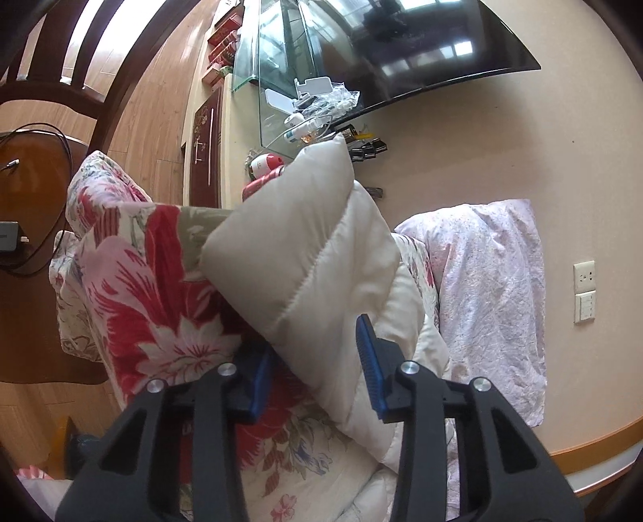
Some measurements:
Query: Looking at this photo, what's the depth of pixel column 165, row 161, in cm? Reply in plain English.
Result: The photo places pixel column 165, row 161 at a depth of 71.6 cm.
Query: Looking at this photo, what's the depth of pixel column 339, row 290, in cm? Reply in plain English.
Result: The photo places pixel column 339, row 290 at a depth of 11.8 cm.
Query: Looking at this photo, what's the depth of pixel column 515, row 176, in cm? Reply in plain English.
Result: The photo places pixel column 515, row 176 at a depth of 51.0 cm.
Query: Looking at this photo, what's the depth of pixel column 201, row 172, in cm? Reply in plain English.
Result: The photo places pixel column 201, row 172 at a depth of 63.6 cm.
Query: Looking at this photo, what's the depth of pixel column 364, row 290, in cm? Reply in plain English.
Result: The photo places pixel column 364, row 290 at a depth of 16.1 cm.
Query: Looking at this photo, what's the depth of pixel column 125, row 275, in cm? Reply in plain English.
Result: The photo places pixel column 125, row 275 at a depth of 6.7 cm.
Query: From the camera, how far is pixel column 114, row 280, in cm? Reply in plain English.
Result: Pixel column 114, row 280 is at a depth of 6.3 cm.
